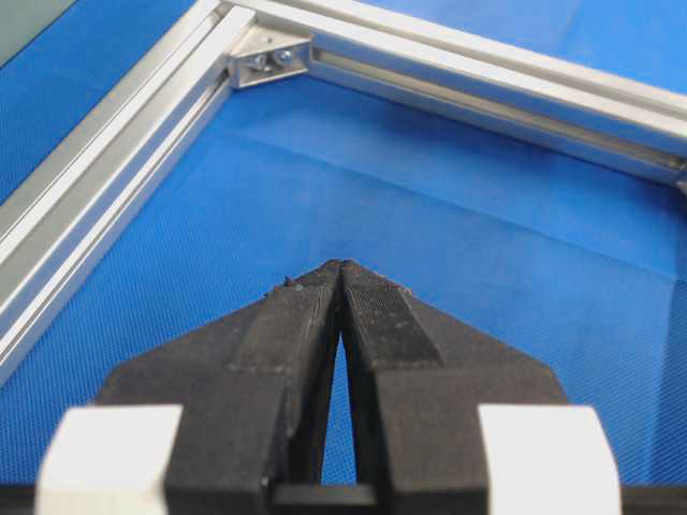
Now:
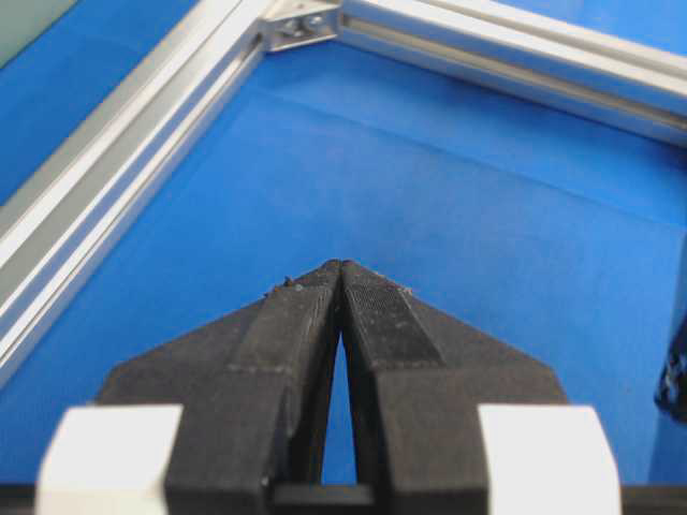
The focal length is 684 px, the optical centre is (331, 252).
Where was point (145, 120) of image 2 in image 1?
[101, 160]
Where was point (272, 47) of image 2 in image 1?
[239, 83]
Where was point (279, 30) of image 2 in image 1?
[247, 65]
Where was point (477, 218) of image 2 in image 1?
[450, 262]
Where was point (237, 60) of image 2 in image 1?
[204, 96]
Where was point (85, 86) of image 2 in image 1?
[46, 123]
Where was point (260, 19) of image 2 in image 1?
[226, 54]
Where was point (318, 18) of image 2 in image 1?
[288, 53]
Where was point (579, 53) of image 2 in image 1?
[558, 88]
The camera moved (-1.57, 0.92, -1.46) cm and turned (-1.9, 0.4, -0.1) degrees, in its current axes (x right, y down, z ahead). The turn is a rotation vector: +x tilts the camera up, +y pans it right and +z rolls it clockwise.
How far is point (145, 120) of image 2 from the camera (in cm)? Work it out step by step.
Match in image 1: (101, 160)
Lens distortion: small
Without the rotation = (101, 160) rotated by (1.9, -0.4, 0.1) degrees = (95, 136)
Parallax in x = 95 − 145 = -50 px
Pixels from centre = 95 − 331 = -236 px
Depth = (focal length × move right − pixels from centre × move ahead) ÷ parallax = (684 × (-1.57) − (-236) × (-1.46)) ÷ (-50) = (-1073.88 − 344.56) ÷ (-50) = -1418.44 ÷ (-50) = 28.4 cm
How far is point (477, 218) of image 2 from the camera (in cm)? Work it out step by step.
Match in image 1: (450, 262)
Lens distortion: small
Without the rotation = (450, 262) rotated by (1.9, -0.4, 0.1) degrees = (445, 240)
Parallax in x = 445 − 477 = -32 px
Pixels from centre = 445 − 331 = 114 px
Depth = (focal length × move right − pixels from centre × move ahead) ÷ parallax = (684 × (-1.57) − 114 × (-1.46)) ÷ (-32) = (-1073.88 − (-166.44)) ÷ (-32) = -907.44 ÷ (-32) = 28.4 cm
